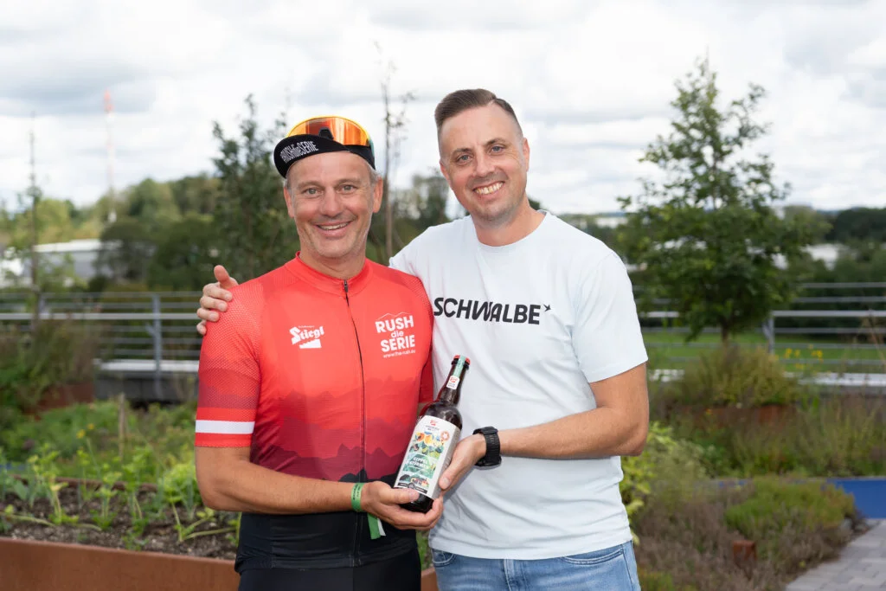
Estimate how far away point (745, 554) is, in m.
6.29
